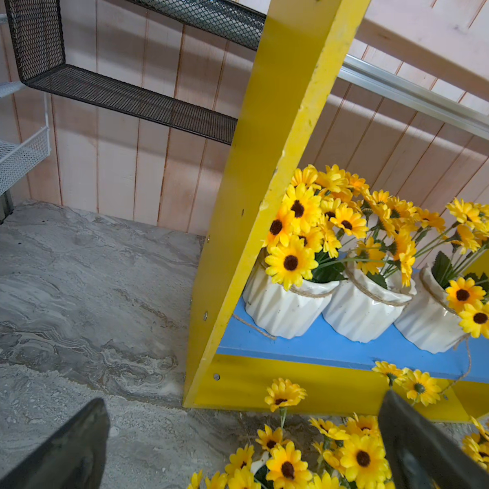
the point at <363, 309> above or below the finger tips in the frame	above
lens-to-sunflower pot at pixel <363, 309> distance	12.0 inches
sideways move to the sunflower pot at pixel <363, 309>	right 5.2 inches
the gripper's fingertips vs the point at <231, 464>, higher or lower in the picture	higher
